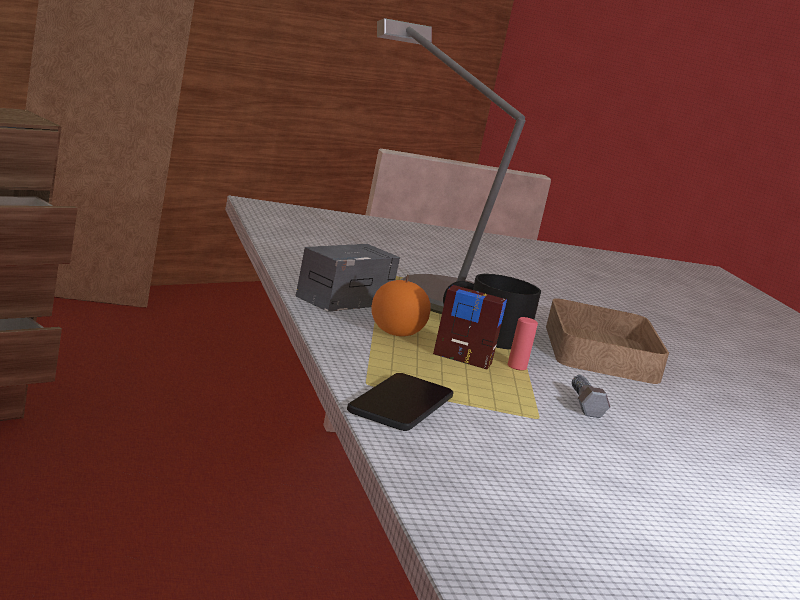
[INFO] depth of the surface at 335,236: 2.06 metres
[INFO] depth of the surface at 654,333: 1.71 metres
[INFO] depth of the bolt seen at 590,397: 1.43 metres
[INFO] depth of the cylinder seen at 522,343: 1.54 metres
[INFO] depth of the tray seen at 610,332: 1.79 metres
[INFO] depth of the box seen at 469,326: 1.52 metres
[INFO] Distance (the box seen at 469,326, the tray seen at 610,332): 0.35 metres
[INFO] depth reading for the surface at 374,15: 4.44 metres
